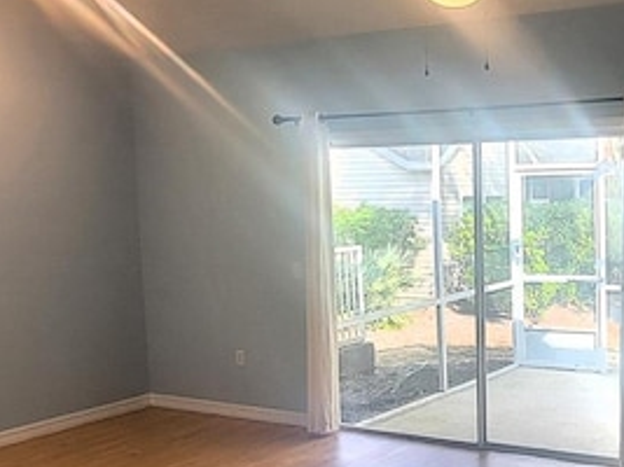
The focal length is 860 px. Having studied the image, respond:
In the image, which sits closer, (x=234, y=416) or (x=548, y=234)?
(x=548, y=234)

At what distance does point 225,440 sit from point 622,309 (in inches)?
107

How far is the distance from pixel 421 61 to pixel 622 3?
1.25 m

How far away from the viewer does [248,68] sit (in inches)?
240

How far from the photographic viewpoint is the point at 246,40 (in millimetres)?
5965

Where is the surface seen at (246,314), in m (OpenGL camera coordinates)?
(-0.47, -0.59, -6.26)

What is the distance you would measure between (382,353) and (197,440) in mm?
1366

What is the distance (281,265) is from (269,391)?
0.92 meters

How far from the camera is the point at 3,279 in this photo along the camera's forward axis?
5.88 m

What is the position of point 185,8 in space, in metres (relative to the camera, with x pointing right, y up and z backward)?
(-0.79, 1.42, -5.54)

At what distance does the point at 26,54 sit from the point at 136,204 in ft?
4.47

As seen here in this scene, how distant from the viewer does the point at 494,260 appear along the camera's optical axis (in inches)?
208

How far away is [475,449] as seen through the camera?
5254 mm

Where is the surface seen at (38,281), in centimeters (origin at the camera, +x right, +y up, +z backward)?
(-188, -34, -609)

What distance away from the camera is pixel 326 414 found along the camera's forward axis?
18.8 ft

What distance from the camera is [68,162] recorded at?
20.6ft

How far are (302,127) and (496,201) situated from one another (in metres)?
1.39

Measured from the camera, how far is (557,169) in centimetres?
499

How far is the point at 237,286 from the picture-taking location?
6.29 meters

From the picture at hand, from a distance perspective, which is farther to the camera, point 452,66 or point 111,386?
point 111,386

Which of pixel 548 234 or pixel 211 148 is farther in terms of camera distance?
pixel 211 148
